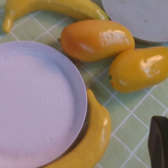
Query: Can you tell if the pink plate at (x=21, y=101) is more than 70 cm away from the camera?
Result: no
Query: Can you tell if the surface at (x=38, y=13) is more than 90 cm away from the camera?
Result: no
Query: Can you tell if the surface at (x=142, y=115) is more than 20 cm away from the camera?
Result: yes
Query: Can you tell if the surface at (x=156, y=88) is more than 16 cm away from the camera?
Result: yes
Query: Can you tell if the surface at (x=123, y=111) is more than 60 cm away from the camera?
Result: no
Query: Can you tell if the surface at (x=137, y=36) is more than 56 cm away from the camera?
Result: no
